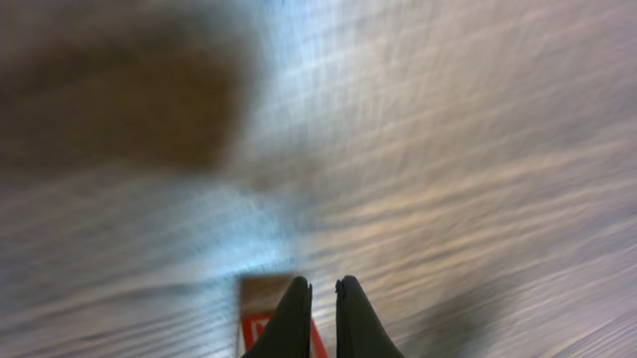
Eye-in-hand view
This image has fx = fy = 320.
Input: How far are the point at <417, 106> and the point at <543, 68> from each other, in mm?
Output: approx 59 millimetres
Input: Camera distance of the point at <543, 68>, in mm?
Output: Approximately 130 millimetres.
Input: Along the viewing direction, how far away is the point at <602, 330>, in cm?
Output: 23.9 centimetres from the camera.
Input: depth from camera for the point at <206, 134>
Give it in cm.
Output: It's roughly 10.0 centimetres from the lens.
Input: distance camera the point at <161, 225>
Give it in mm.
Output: About 107 millimetres.
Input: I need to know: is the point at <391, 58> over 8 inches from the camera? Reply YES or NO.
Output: NO
